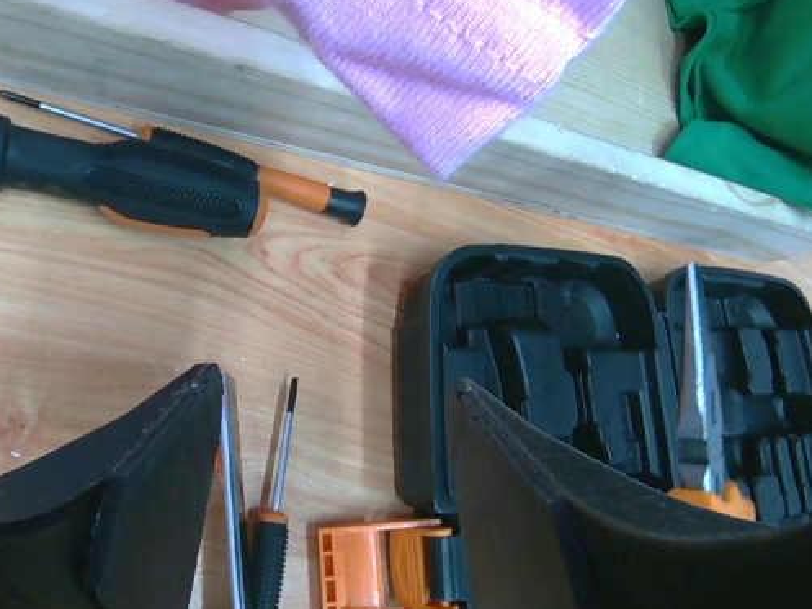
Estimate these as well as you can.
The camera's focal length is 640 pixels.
Question: Should the black-handled screwdriver seen at <152, 188> go left or right if it is to be horizontally centred in this photo?
Answer: Right.

Question: Toward the black-handled screwdriver seen at <152, 188>: must the orange-handled screwdriver seen at <334, 201> shift left or right in the frame?
Answer: Left.

